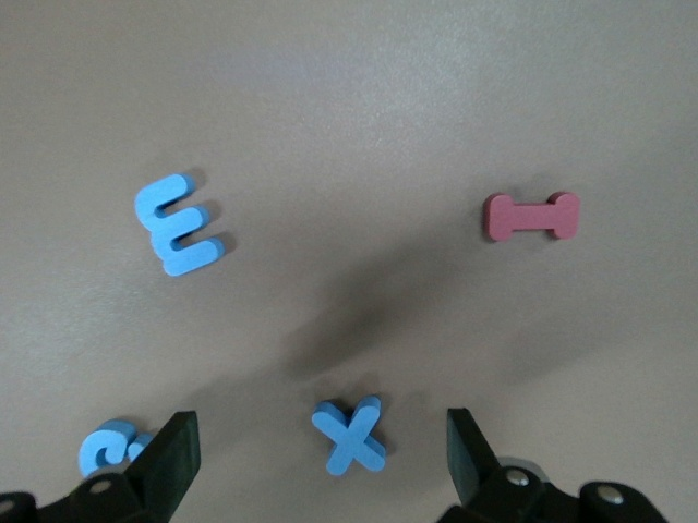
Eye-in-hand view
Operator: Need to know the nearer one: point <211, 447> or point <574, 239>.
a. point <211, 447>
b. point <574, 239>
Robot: b
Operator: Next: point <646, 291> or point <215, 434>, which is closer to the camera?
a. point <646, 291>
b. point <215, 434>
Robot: a
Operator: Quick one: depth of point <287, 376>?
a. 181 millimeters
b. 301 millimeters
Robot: a
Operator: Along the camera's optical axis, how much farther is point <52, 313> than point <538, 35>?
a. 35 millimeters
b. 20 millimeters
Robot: a
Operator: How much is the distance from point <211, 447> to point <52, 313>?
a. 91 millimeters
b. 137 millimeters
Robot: a
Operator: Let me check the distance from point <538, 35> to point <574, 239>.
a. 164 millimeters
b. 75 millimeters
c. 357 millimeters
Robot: b
